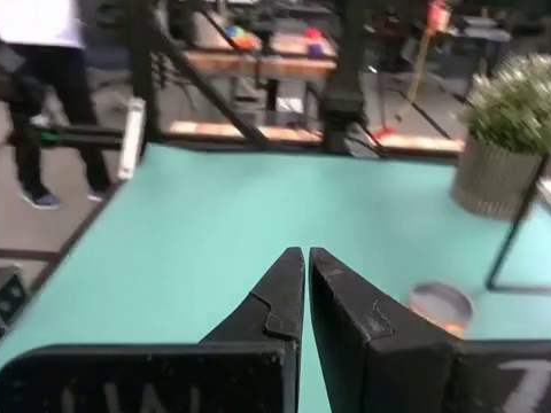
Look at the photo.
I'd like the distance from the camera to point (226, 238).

Roughly 50.3cm from the viewpoint.

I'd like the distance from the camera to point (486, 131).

Roughly 55.2cm from the viewpoint.

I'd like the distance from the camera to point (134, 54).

Roughly 64.9cm from the viewpoint.

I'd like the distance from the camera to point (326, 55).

Roughly 180.4cm from the viewpoint.

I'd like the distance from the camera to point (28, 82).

Roughly 68.1cm from the viewpoint.

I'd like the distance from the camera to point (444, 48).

Roughly 425.0cm from the viewpoint.

